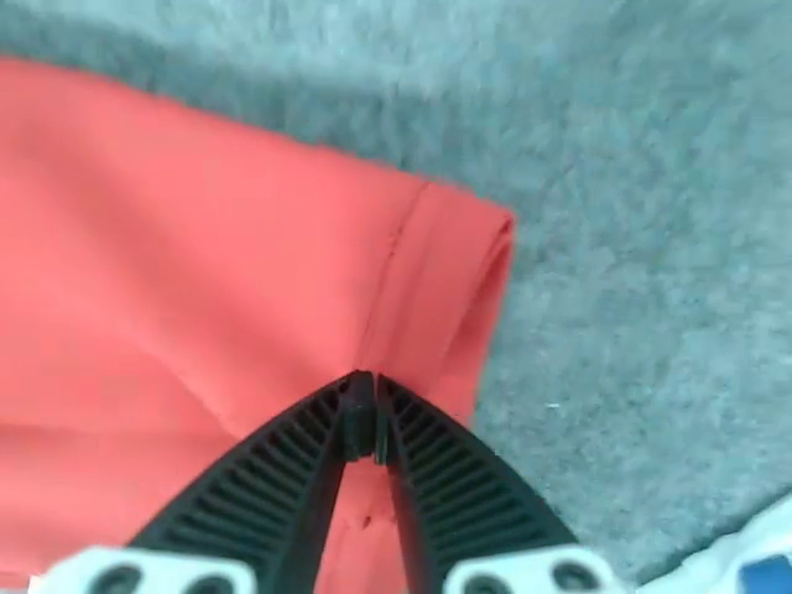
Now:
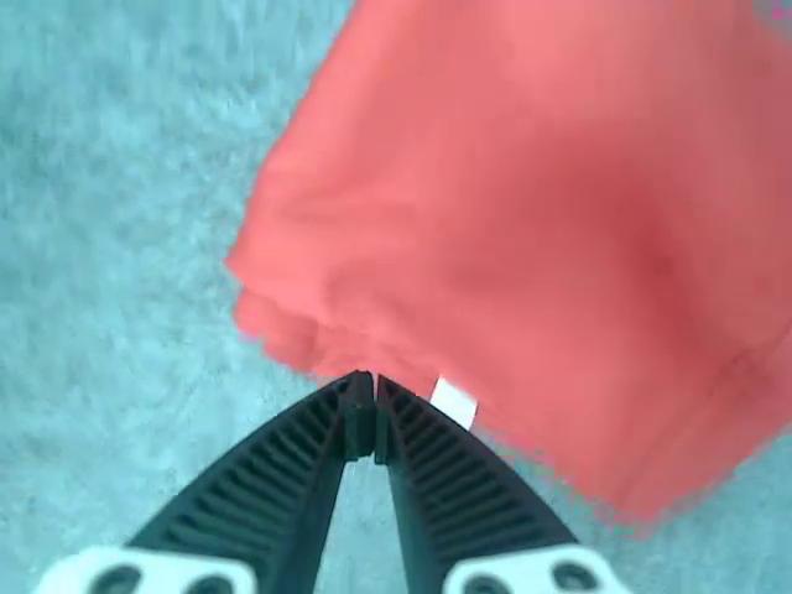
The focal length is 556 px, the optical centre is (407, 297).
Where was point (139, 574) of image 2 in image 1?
on the gripper
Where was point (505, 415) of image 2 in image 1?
hidden
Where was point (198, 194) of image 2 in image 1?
out of view
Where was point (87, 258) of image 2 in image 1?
out of view
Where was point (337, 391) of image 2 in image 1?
on the gripper
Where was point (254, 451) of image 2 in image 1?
on the gripper
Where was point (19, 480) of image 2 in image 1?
out of view
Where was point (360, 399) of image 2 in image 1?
on the gripper
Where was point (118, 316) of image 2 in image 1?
out of view
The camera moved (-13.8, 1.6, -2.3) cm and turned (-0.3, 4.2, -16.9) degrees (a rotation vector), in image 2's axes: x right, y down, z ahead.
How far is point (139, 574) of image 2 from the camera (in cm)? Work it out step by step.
In image 1: it moves with the camera, so can't triangulate
Depth by eye ~ 7.1 cm
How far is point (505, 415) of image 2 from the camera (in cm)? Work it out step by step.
In image 1: hidden, so can't triangulate
Depth by eye ~ 20.0 cm
